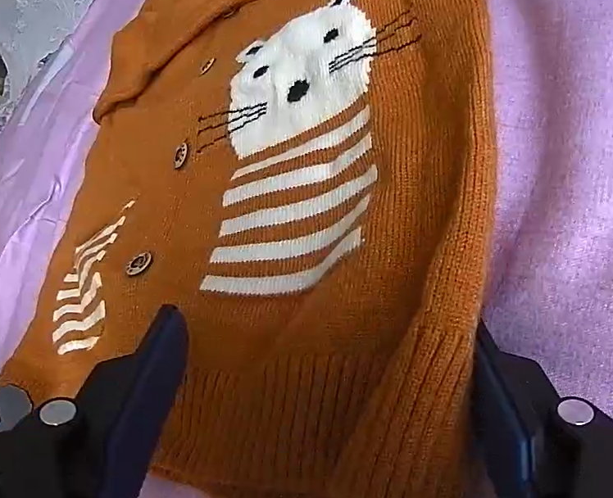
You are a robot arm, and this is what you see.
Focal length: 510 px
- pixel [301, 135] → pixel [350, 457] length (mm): 116
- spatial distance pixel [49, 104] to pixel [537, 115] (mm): 657
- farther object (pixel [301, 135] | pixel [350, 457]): pixel [301, 135]
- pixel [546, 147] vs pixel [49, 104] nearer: pixel [546, 147]
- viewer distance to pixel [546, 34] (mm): 124
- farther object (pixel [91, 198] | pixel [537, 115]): pixel [91, 198]
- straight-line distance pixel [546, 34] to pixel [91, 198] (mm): 283
